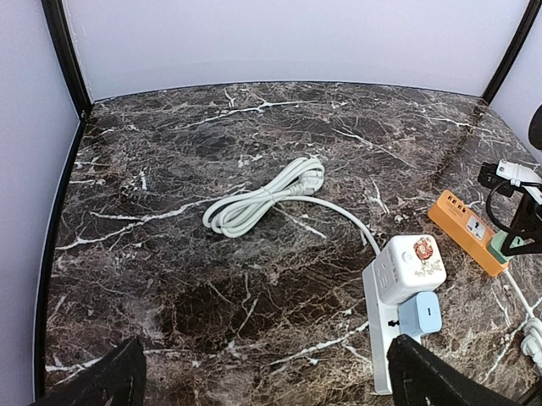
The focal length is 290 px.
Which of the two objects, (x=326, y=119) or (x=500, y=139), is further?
(x=500, y=139)

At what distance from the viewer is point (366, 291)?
1.057 feet

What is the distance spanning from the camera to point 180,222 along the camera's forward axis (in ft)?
1.204

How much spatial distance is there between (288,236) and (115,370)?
12.10 inches

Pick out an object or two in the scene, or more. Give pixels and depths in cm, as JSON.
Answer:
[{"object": "white cube adapter", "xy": [411, 266], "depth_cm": 25.1}, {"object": "blue adapter", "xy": [419, 315], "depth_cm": 23.9}]

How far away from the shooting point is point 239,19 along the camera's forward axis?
491 millimetres

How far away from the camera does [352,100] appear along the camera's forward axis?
57.7cm

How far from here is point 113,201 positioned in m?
0.376

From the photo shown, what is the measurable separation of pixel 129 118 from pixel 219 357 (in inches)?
17.14

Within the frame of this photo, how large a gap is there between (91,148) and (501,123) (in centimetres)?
104.0

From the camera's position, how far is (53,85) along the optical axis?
417 millimetres

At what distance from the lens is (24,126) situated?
328 millimetres

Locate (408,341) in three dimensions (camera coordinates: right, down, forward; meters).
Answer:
(0.049, 0.046, 0.082)

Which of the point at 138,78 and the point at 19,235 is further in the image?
the point at 138,78

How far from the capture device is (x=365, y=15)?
0.517 m

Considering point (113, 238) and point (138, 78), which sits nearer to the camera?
point (113, 238)

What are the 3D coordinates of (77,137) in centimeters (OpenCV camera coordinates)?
(-39.1, -14.0, 51.3)

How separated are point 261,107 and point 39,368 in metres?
0.550
